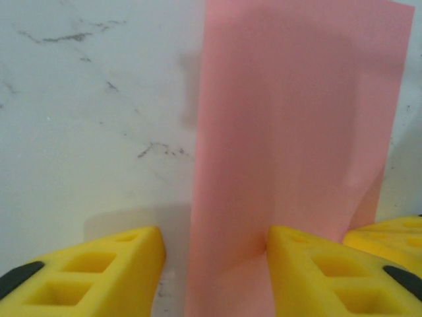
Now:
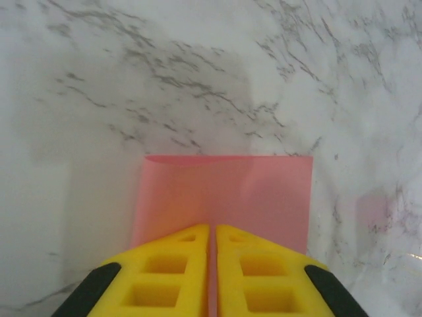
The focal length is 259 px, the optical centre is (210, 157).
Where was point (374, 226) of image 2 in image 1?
out of view
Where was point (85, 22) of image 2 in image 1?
out of view
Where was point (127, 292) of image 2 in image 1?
on the gripper
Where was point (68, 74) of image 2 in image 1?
out of view
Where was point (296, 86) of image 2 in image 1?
out of view
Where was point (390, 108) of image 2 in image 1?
out of view
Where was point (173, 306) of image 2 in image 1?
on the gripper
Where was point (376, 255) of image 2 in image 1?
out of view
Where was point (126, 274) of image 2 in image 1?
on the gripper
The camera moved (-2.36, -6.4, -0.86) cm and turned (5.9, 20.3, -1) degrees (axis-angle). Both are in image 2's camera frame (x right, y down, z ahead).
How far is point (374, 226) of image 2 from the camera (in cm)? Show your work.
Match in image 1: out of view, so can't triangulate
Depth ≈ 19.1 cm
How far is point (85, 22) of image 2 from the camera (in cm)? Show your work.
Match in image 1: out of view, so can't triangulate
Depth ≈ 6.7 cm
